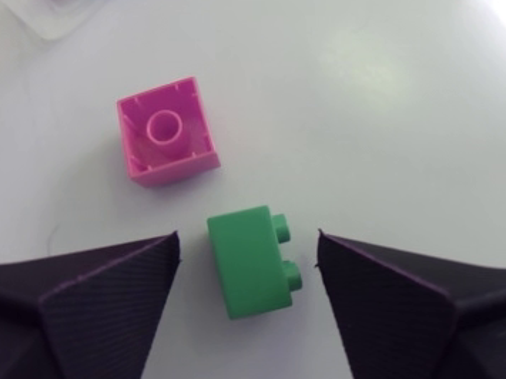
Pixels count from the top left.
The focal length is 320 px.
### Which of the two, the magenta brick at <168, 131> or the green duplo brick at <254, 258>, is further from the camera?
the magenta brick

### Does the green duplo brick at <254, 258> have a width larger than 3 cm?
no

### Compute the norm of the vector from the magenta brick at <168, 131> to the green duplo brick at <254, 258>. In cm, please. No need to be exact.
~6 cm

